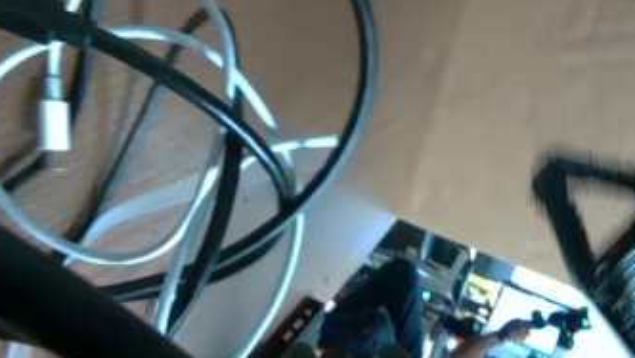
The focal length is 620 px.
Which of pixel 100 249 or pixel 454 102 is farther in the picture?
pixel 454 102

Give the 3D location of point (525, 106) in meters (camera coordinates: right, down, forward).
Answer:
(0.279, -0.098, 0.820)

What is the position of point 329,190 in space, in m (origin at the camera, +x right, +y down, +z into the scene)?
(0.012, 0.010, 0.569)

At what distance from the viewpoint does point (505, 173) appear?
868mm

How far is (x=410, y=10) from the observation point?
58.3 centimetres

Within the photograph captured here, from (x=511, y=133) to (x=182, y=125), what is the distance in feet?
2.075

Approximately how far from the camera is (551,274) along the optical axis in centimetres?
89.5

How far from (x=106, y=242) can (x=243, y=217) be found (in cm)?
12.4

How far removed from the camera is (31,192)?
231 millimetres

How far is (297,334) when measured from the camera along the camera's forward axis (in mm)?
596

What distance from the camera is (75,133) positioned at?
0.785ft

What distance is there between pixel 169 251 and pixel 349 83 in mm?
233

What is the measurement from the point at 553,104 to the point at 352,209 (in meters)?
0.329

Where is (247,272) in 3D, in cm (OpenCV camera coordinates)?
(-5.0, 6.8, 45.8)

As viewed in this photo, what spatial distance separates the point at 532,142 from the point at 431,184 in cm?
16.5

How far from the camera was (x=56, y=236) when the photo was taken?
0.800ft

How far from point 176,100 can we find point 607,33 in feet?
2.069

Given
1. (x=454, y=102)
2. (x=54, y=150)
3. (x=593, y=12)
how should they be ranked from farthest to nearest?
(x=454, y=102)
(x=593, y=12)
(x=54, y=150)

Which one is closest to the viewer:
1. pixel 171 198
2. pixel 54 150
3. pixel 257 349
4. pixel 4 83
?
pixel 4 83

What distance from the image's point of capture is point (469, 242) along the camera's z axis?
36.65 inches

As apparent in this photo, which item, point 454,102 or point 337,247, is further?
point 454,102

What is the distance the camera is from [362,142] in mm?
611

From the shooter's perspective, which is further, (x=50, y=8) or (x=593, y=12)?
(x=593, y=12)
